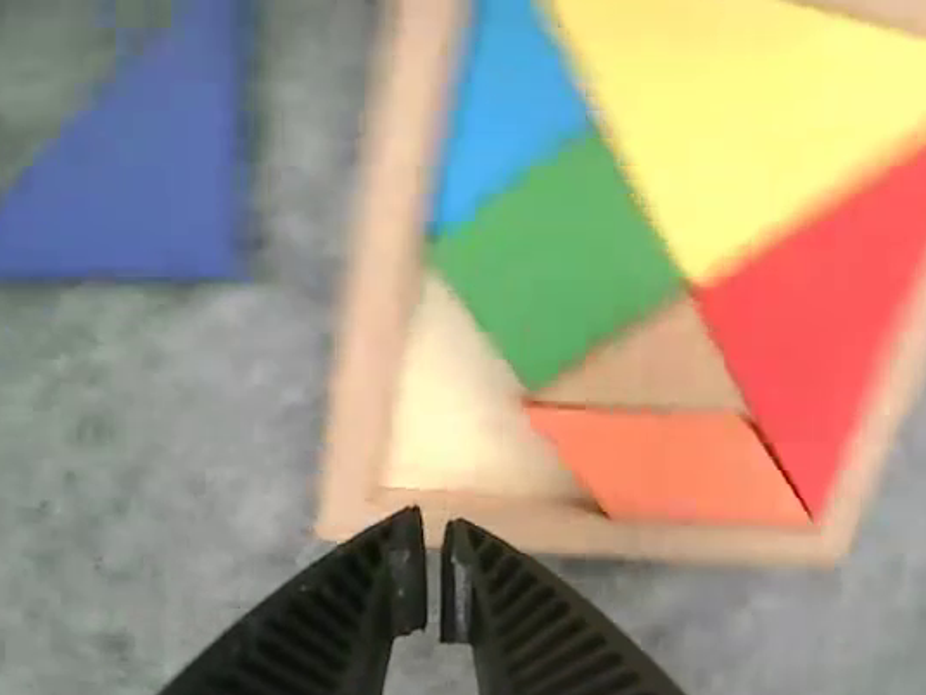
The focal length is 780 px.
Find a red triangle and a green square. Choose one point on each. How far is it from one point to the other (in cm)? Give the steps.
Red triangle: pixel (804, 315), depth ≈ 16.7 cm
Green square: pixel (557, 267), depth ≈ 15.0 cm
Offset across the image ≈ 5.5 cm
Depth offset = 16.7 - 15.0 = 1.7 cm
Straight-line distance = √(offset across the image² + depth offset²) = √(5.5² + 1.7²) = 5.8 cm
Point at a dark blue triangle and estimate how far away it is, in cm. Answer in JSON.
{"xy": [135, 197], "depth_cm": 13.6}
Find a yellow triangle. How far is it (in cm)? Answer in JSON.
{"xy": [745, 111], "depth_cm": 14.5}
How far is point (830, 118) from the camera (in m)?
0.150
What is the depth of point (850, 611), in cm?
22.0
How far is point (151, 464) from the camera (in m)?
0.157
